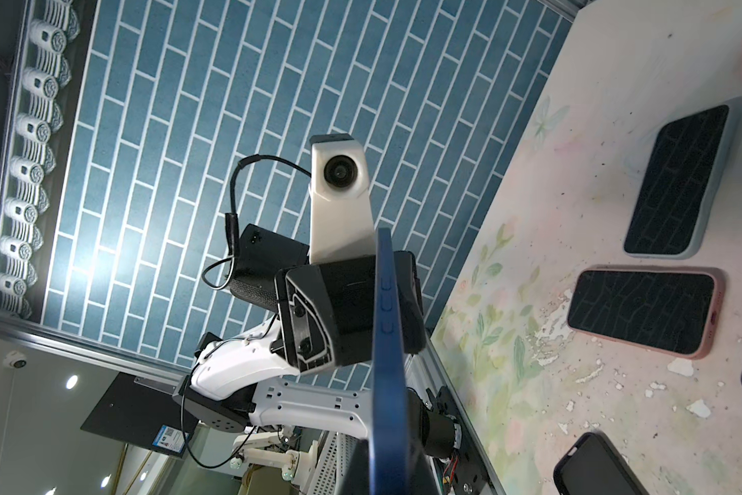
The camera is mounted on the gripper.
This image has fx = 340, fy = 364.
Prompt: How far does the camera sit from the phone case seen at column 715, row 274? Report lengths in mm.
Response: 306 millimetres

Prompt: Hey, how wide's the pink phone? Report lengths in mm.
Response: 80 millimetres

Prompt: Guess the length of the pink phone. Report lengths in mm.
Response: 143 millimetres

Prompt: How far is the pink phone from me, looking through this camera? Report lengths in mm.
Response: 335 millimetres

